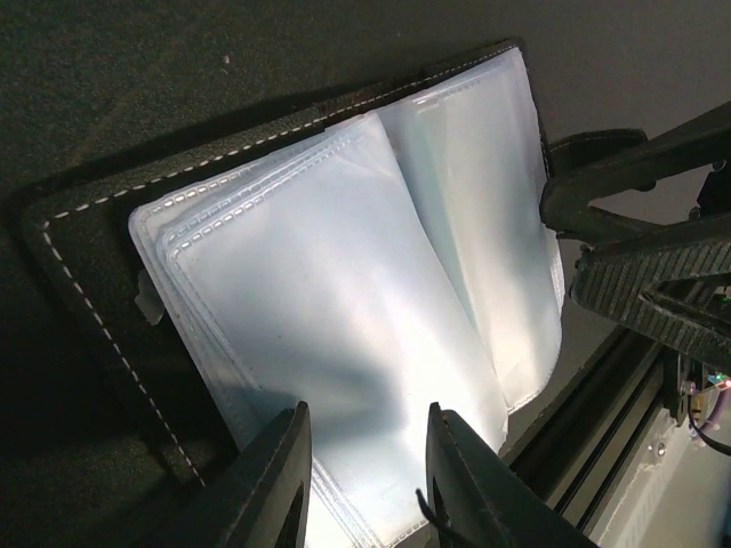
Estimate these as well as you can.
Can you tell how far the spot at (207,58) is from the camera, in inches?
About 3.3 inches

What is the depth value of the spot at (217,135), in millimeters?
About 88 millimeters

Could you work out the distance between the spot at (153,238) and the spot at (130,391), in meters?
About 0.028 meters

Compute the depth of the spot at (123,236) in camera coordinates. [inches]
About 3.1 inches

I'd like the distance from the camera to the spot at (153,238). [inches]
About 3.0 inches

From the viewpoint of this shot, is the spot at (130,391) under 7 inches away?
Yep

